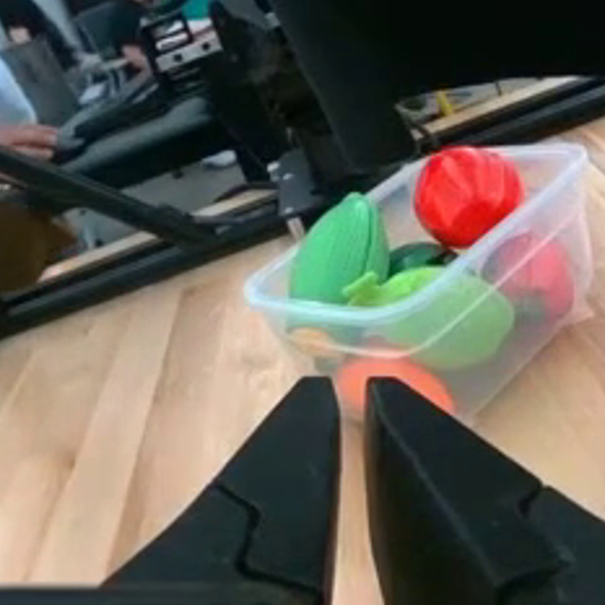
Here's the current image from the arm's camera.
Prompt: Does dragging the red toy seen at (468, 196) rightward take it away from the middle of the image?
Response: yes

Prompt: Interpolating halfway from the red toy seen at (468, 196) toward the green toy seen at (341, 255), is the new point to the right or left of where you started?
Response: left

